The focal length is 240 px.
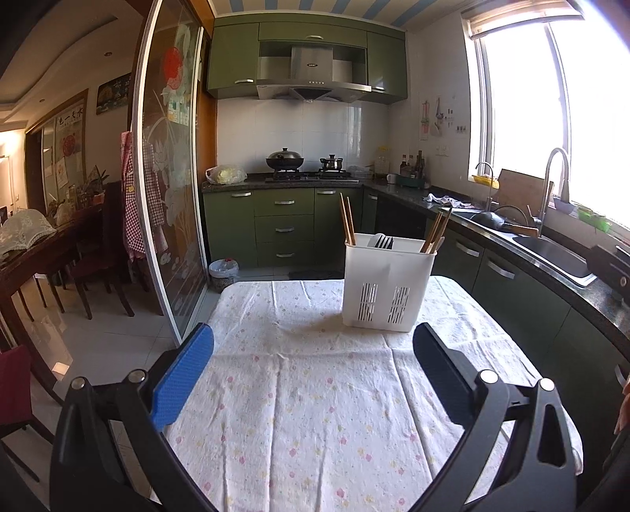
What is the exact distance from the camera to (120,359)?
3.416 ft

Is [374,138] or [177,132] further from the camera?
[374,138]

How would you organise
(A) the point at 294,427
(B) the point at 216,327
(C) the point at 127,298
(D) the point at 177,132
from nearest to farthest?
(A) the point at 294,427 → (B) the point at 216,327 → (D) the point at 177,132 → (C) the point at 127,298

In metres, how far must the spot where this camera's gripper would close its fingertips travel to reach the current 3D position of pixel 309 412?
0.212

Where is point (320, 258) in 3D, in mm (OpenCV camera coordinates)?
(69, 1, 2122)

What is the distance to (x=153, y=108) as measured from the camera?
820mm

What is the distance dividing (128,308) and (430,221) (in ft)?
6.736

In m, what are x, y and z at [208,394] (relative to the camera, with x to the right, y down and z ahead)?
(-0.145, 0.190, 0.278)

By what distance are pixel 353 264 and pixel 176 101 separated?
1475 mm

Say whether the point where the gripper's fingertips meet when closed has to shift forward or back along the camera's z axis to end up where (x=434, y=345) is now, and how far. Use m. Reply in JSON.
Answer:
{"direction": "back", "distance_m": 0.045}

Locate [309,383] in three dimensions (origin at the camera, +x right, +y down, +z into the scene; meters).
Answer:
(-0.004, 0.177, 0.311)

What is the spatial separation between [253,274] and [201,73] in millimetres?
1839

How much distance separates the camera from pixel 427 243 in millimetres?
380

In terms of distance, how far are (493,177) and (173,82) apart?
7.063 ft

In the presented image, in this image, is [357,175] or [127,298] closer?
[127,298]

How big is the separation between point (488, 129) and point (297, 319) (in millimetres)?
1792

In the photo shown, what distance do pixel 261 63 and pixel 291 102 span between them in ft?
1.791

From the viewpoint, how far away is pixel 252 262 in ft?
6.651

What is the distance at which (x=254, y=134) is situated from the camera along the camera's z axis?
6.766 ft

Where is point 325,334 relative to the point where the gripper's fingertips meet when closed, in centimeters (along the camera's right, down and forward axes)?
(2.2, 9.8, 28.0)

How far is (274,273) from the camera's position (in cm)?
209.8

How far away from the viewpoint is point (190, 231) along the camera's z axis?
1.544m

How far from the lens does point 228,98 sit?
1868 millimetres

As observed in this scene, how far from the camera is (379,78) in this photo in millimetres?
1655

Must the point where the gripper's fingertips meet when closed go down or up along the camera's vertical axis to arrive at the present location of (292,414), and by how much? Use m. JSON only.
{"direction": "down", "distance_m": 0.163}

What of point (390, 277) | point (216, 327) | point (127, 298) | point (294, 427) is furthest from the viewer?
point (127, 298)

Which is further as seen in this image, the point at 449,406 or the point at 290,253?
the point at 290,253
